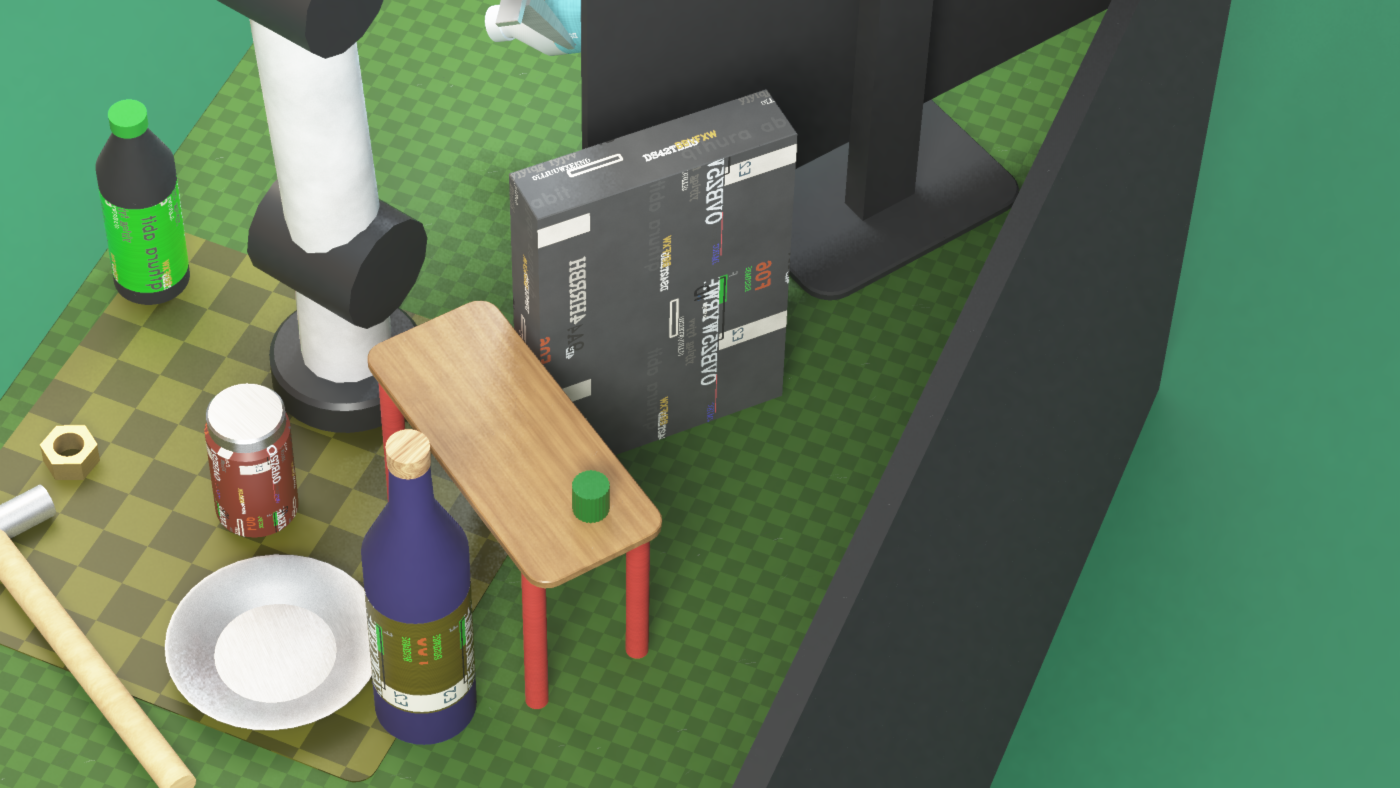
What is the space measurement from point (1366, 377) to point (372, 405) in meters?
1.298

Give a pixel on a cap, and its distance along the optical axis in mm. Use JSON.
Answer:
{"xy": [590, 496], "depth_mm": 2469}

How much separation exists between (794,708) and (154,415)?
75.5 cm

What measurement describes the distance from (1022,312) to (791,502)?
0.264 metres

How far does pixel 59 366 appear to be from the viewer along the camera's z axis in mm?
2803

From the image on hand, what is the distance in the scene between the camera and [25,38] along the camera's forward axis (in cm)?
390.8

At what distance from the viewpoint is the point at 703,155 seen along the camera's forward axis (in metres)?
2.549

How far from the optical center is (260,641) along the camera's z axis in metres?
2.624

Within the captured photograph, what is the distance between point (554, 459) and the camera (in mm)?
2525

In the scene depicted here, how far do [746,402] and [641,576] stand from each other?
276 millimetres

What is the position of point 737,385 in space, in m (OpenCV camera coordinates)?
(0.030, -0.007, 2.757)

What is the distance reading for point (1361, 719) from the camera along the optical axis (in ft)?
10.966

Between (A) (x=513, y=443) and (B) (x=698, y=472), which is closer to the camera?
(A) (x=513, y=443)

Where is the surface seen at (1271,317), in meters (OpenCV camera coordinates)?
(0.603, -0.081, 3.674)

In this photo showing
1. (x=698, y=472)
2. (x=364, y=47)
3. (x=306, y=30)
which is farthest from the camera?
(x=364, y=47)

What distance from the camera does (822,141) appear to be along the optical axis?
2845mm

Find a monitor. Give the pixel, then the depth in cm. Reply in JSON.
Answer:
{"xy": [838, 104], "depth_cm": 282.4}

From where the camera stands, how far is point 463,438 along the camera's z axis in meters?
2.536

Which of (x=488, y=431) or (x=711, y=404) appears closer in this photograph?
(x=488, y=431)
